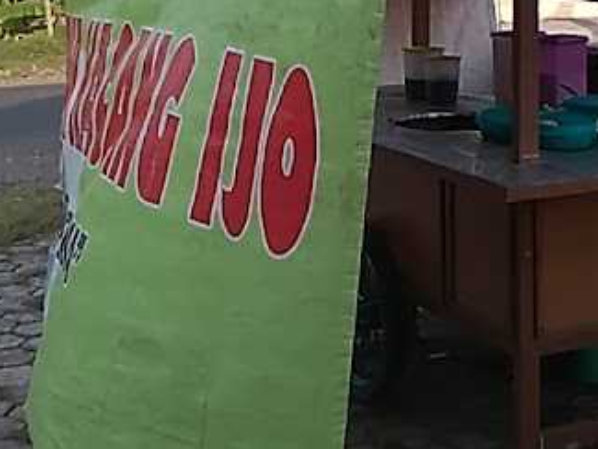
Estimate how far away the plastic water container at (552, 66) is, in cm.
506.2
